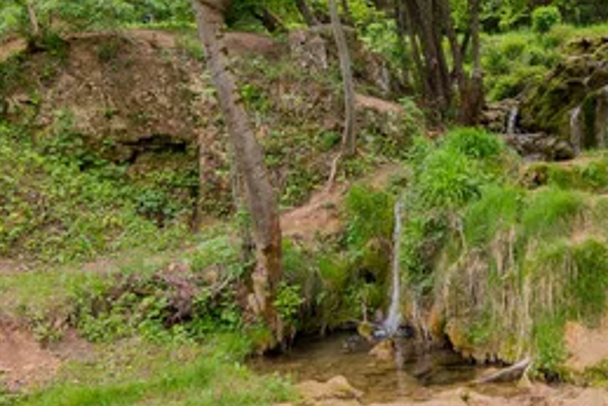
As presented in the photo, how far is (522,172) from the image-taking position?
9.15m

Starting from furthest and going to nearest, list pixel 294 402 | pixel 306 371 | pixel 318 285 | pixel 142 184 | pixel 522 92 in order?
pixel 522 92 → pixel 142 184 → pixel 318 285 → pixel 306 371 → pixel 294 402

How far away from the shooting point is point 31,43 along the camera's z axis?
14.2 m

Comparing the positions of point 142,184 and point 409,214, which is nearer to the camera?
point 409,214

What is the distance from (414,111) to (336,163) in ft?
8.16

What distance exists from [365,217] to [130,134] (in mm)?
5626

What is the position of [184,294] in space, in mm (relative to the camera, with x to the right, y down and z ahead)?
(-1471, 1208, 9205)

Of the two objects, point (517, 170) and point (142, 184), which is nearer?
point (517, 170)

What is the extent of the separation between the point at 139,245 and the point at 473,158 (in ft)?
18.3

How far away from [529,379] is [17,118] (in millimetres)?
10948

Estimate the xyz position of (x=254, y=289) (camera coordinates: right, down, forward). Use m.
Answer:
(-0.54, 1.12, 8.72)

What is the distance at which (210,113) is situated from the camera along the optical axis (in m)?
13.3

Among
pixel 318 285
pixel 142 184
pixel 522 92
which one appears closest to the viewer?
pixel 318 285

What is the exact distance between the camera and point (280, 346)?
8.65 meters

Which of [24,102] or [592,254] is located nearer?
[592,254]

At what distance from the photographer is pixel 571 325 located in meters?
6.65

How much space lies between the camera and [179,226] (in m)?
11.9

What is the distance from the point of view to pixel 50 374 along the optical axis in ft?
25.1

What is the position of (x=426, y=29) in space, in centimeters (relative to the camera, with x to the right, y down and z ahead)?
(260, -366, 1291)

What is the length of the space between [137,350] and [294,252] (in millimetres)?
2377

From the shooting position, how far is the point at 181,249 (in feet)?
35.3

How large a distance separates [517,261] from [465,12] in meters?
9.63

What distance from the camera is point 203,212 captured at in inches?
484
